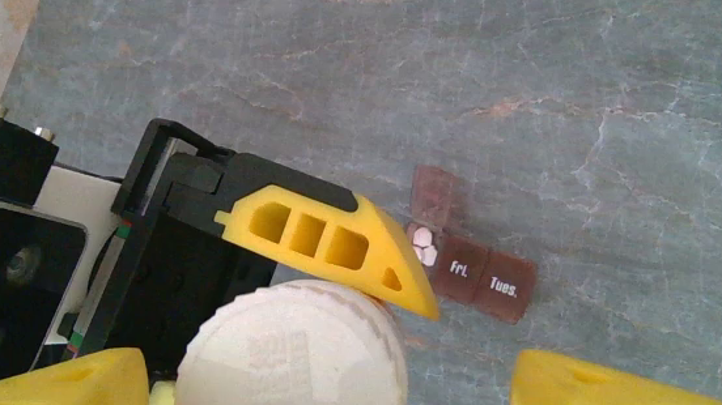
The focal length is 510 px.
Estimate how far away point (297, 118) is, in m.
0.41
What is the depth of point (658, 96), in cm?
29.8
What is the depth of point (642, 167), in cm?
29.8
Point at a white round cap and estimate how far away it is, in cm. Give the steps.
Location: (292, 387)
Opposite edges: (177, 389), (406, 389)
Apparent size = 406 − 177 = 229 px
Real size ≈ 3.9 cm
Depth = focal length × real size / apparent size = 510 × 3.9 / 229 = 8.7 cm
